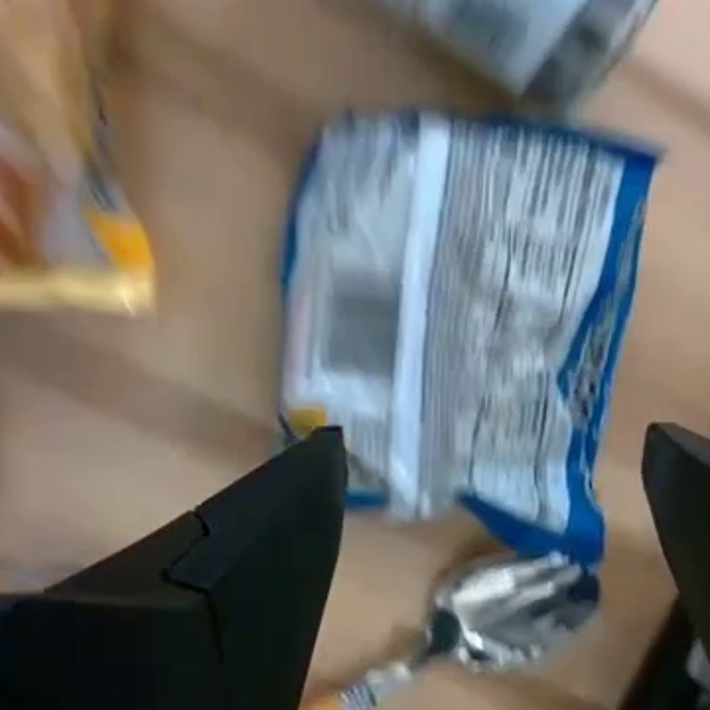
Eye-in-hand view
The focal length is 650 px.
- Determine whether the blue-and-white packet at pixel [454, 306] is wider than 200 mm. Return JSON.
- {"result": false}
- Estimate, in the real 3D scene, the distance from the blue-and-white packet at pixel [454, 306] to the spoon at pixel [501, 604]. [millimetres] Return JSON.
- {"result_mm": 107}
